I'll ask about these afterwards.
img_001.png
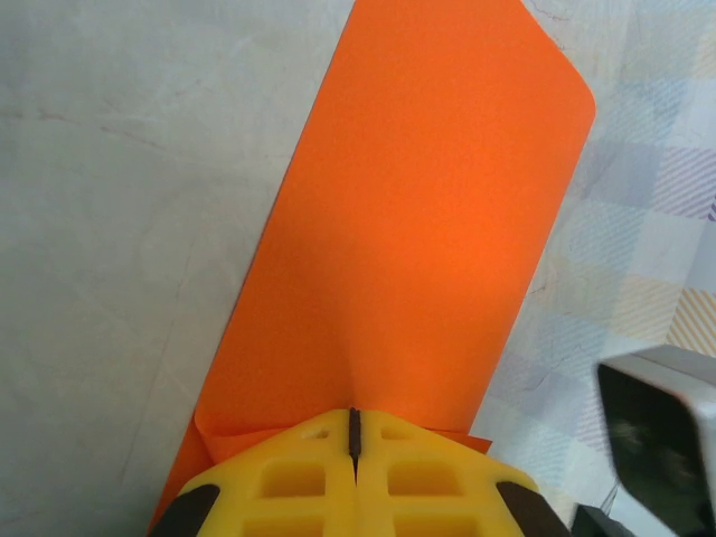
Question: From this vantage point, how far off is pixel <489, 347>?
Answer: ~5.2 inches

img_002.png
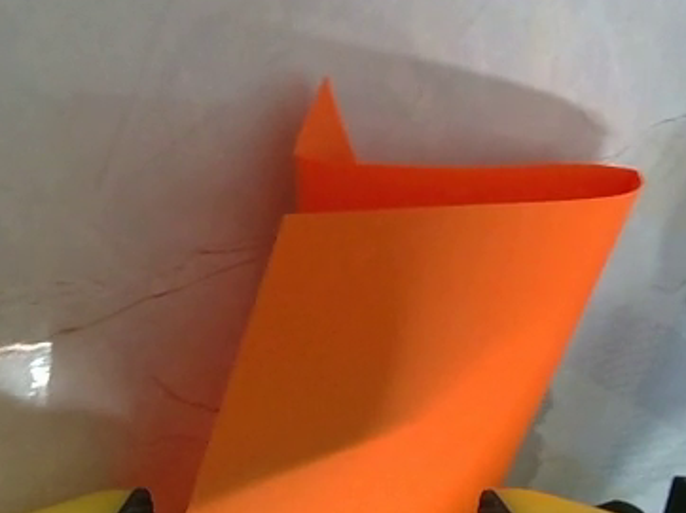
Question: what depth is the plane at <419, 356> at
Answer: ~4.3 inches

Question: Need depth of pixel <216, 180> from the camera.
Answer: ~3.4 inches

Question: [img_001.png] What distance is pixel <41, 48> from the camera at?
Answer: ~1.6 inches

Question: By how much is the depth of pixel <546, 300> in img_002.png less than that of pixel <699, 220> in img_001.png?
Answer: 12.9 inches

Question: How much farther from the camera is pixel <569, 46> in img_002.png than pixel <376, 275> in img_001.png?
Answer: 1.5 inches

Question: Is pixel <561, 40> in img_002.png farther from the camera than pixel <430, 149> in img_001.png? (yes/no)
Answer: yes

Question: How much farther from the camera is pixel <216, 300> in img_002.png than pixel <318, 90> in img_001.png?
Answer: 1.1 inches

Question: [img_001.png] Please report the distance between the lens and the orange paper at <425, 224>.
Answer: ~3.7 inches

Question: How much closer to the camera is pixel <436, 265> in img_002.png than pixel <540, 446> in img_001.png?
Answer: 5.0 inches

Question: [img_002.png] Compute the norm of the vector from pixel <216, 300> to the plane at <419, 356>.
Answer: ~1.3 inches

